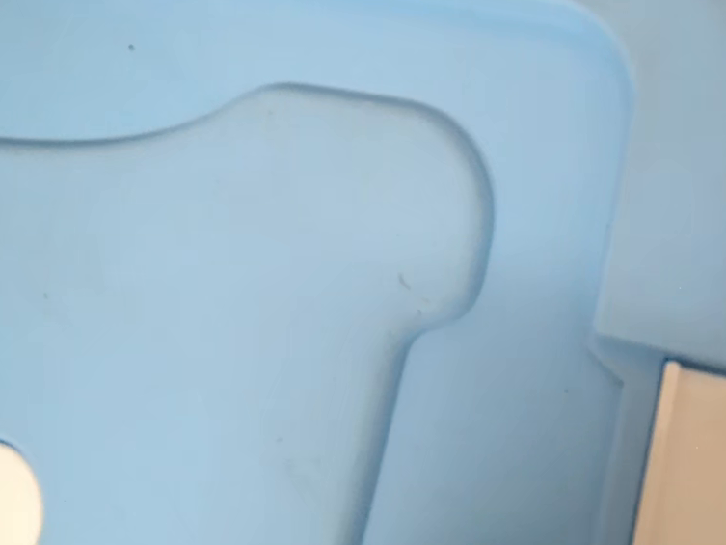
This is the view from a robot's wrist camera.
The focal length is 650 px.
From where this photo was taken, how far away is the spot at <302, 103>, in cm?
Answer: ~12.6 centimetres.
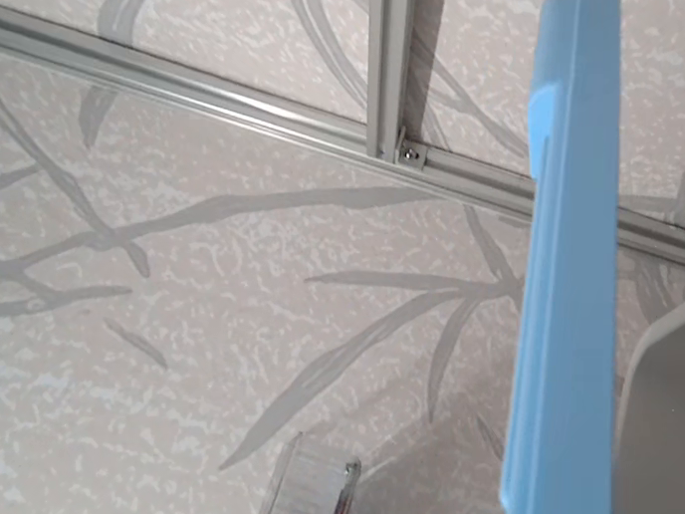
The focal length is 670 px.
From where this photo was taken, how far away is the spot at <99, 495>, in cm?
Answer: ~65.0 centimetres.
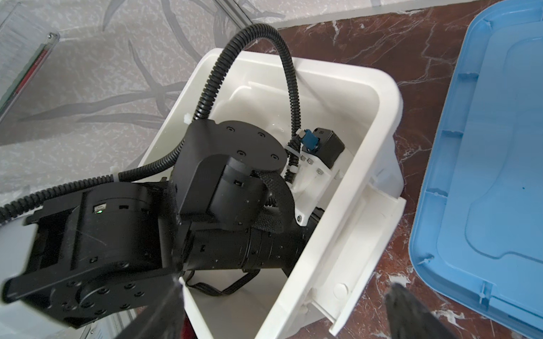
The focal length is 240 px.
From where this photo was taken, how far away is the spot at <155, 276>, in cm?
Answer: ~16.5 centimetres.
